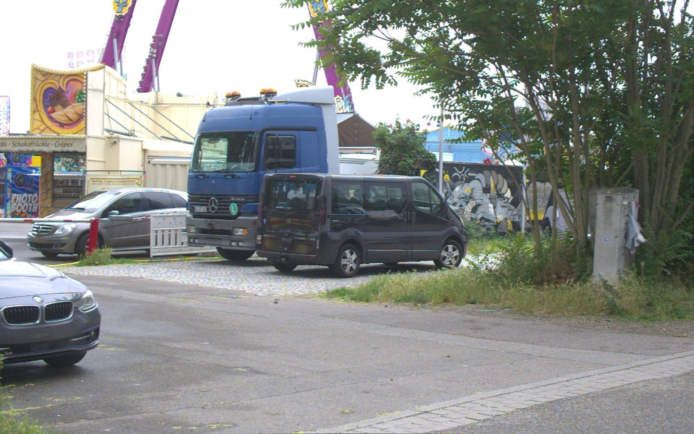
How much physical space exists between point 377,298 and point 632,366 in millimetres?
6654

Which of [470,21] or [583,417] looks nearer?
[583,417]

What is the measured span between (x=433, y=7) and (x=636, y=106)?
11.8 feet

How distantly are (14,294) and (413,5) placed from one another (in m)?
7.24

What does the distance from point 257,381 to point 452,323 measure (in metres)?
4.79

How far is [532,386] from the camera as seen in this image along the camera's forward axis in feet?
34.3

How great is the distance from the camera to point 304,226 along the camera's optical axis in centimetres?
2328

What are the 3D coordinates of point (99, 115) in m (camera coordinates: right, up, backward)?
(-6.59, 2.60, -33.35)

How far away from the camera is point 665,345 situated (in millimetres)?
12996

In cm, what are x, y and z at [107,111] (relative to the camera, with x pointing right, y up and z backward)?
(-646, 275, -3382)

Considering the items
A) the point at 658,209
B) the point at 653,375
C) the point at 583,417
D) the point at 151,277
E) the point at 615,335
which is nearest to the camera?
the point at 583,417

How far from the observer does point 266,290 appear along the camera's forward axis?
20067 mm

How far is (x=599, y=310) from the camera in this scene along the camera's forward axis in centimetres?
1575

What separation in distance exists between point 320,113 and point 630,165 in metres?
8.89

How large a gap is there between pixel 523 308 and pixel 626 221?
174 centimetres

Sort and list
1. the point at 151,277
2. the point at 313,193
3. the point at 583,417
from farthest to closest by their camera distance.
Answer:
the point at 313,193, the point at 151,277, the point at 583,417

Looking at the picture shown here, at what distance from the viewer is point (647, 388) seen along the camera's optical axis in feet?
33.7

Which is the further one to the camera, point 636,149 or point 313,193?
point 313,193

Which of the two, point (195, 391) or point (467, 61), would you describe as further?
point (467, 61)

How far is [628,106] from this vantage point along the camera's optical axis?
17929 mm

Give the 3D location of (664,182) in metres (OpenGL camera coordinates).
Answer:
(4.76, 0.45, -18.42)

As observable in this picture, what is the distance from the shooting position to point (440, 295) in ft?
56.6

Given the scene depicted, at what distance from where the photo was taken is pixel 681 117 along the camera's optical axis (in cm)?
1684
